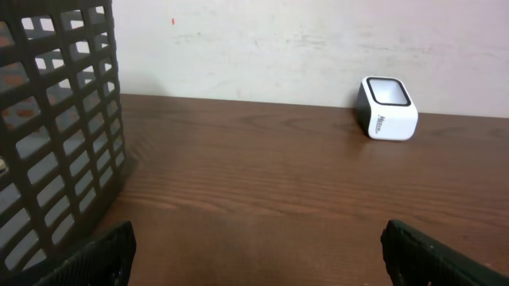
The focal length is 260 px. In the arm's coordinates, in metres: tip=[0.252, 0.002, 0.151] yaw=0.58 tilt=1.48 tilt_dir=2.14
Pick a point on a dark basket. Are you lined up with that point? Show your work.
Dark basket: at (62, 153)
Where the gripper would land if lowered straight down: below the image
Offset right in the image ≈ -0.157 m
Offset up in the image ≈ 0.114 m
Image right, in the arm's axes = (cos(yaw), sin(yaw)) = (cos(0.58), sin(0.58)) = (0.836, 0.548)
Image up, in the arm's axes = (-sin(yaw), cos(yaw)) = (-0.548, 0.836)
Move = offset right * image right + offset up * image up = -0.157 * (0.836, 0.548) + 0.114 * (-0.548, 0.836) = (-0.194, 0.009) m
Goal = tip + move = (0.252, 0.002) + (-0.194, 0.009) = (0.058, 0.011) m
Distance to move = sqrt((-0.194)^2 + 0.009^2) = 0.194 m
Lined up (within 0.02 m)? 0.194 >= 0.02, so no
